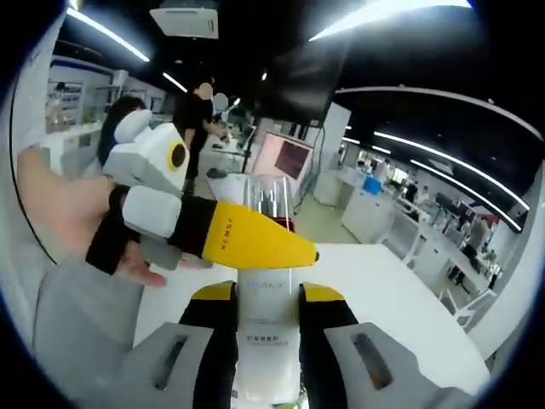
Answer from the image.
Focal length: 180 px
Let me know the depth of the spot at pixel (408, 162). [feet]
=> 14.5ft
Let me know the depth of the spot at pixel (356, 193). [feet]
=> 9.3ft
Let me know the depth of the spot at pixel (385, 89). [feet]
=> 7.4ft
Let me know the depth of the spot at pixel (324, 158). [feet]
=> 13.6ft
